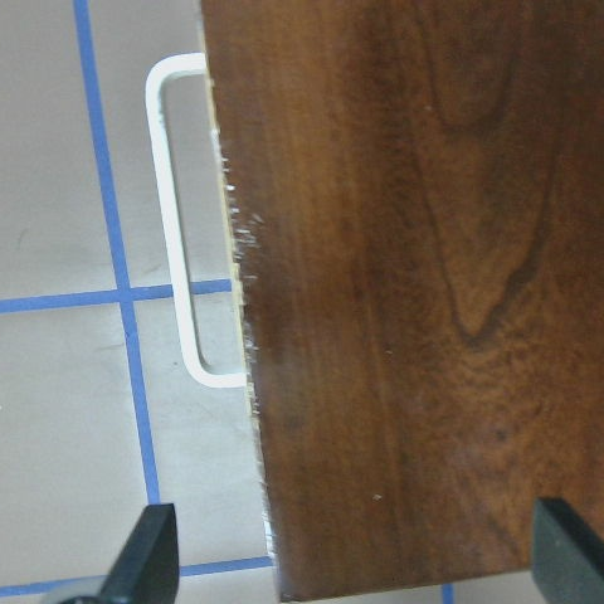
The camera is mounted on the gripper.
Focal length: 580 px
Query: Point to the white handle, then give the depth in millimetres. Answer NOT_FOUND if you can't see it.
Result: 171,225, 445 mm
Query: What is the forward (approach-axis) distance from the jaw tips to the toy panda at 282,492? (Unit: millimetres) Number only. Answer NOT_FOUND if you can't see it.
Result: NOT_FOUND
